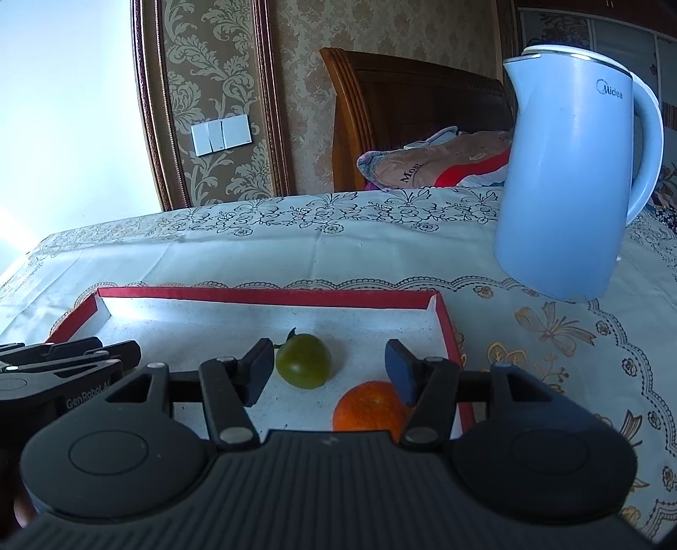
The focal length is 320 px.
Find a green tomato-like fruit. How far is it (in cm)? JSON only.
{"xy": [304, 359], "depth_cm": 17.7}
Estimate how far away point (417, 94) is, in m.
1.206
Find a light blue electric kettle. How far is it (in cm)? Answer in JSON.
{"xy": [572, 195], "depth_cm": 20.8}
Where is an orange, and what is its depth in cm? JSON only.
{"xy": [372, 405], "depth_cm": 14.4}
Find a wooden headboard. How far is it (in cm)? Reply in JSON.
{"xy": [391, 102], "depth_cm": 110.1}
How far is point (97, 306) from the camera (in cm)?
24.9
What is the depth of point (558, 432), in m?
0.047
